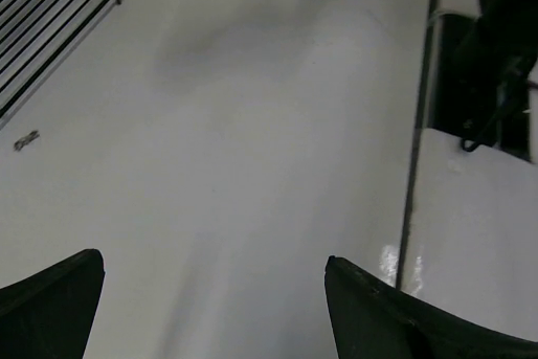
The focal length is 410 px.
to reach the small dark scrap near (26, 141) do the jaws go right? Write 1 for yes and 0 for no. 0
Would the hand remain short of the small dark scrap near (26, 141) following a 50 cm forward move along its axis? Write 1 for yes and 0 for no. 0
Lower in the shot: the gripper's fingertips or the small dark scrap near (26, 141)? the gripper's fingertips
